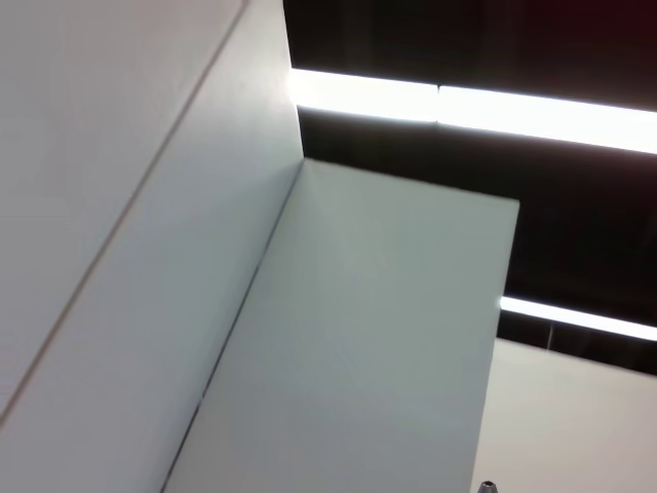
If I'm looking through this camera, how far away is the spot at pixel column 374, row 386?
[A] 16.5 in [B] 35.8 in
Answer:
[B]
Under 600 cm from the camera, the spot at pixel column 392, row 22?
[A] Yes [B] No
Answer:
[A]
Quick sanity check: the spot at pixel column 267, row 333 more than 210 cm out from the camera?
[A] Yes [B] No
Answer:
[B]
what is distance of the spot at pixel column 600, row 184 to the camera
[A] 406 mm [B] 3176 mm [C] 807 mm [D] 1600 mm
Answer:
[B]
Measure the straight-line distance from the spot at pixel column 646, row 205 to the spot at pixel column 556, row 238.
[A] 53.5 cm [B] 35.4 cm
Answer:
[A]
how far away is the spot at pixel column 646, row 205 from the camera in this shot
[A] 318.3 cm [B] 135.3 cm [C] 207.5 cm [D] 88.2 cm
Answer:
[A]
